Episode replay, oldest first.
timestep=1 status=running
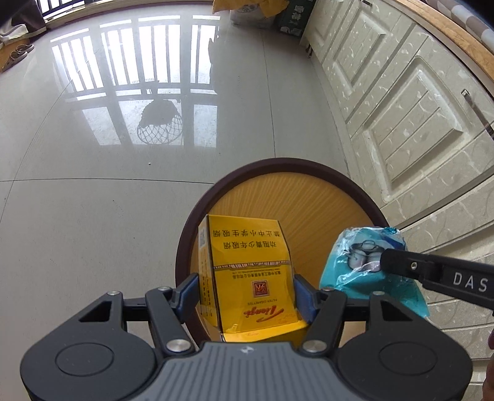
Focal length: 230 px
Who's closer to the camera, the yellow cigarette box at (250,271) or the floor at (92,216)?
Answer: The yellow cigarette box.
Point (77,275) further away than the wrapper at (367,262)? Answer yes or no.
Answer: Yes.
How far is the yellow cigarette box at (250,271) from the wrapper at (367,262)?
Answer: ~10.0 cm.
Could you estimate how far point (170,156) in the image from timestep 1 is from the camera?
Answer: ~53.2 cm.
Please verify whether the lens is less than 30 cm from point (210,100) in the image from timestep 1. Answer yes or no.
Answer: No.
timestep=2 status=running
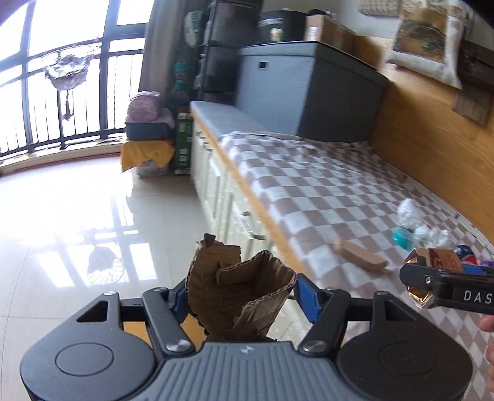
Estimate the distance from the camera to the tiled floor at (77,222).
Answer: ~102.2 cm.
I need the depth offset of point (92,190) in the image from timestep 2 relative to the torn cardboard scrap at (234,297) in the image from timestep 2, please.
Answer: ~113.1 cm.
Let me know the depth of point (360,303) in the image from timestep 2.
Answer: ~9.0 cm.
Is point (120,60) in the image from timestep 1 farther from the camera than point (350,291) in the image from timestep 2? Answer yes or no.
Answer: Yes.
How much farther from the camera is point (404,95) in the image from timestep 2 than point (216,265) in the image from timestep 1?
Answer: 47.3 cm.
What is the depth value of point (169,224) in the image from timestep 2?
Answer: ~115.0 cm.
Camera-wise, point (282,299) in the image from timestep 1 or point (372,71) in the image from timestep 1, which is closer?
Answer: Point (282,299) in the image from timestep 1.
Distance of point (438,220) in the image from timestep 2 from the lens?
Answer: ~49.1 cm.
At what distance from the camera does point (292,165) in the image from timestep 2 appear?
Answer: ~54.8 cm.
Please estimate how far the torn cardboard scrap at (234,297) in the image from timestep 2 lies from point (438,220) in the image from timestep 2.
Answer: ~66.0 cm.
